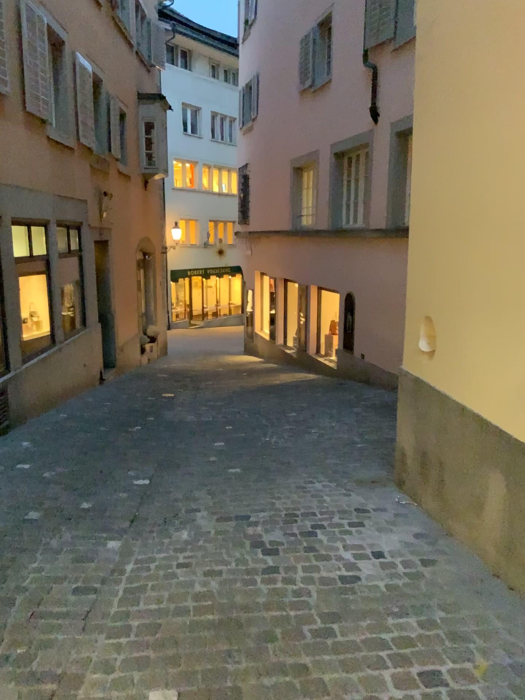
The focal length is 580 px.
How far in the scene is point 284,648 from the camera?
7.52 feet

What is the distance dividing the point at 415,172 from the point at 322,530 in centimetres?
227

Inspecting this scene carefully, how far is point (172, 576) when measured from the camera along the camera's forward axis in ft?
9.55

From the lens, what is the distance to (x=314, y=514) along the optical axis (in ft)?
12.1

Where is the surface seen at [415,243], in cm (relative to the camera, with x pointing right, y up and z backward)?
(98, 63, -369)

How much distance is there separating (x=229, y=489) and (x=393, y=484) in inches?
47.3

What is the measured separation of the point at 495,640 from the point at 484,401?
112 centimetres

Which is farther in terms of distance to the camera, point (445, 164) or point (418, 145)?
point (418, 145)

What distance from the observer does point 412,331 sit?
3.87 m

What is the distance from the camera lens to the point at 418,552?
3.11 metres

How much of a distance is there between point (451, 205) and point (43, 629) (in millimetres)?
2945

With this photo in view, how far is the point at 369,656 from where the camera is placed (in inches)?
87.4

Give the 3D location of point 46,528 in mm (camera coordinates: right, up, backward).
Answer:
(-1306, -1127, -3531)

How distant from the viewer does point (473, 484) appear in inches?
121

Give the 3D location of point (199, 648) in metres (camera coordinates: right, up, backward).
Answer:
(-0.25, -1.22, -2.31)

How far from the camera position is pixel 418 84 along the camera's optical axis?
3570 mm

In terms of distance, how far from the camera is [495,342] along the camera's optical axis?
284 centimetres

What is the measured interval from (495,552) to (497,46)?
2.42 m

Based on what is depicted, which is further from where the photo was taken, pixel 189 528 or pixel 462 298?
pixel 189 528

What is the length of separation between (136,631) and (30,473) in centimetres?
250
